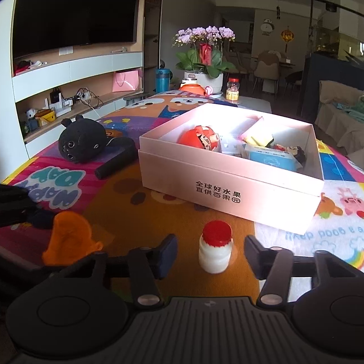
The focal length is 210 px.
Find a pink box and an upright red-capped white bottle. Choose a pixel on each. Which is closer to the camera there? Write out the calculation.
Pink box: pixel (229, 193), depth ~ 20.7 cm
Upright red-capped white bottle: pixel (215, 247), depth ~ 13.0 cm
Compare the depths: 13.0 < 20.7
Closer to the camera: upright red-capped white bottle
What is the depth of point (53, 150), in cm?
32.3
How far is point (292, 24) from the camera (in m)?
3.531
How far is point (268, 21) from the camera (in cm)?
379.0
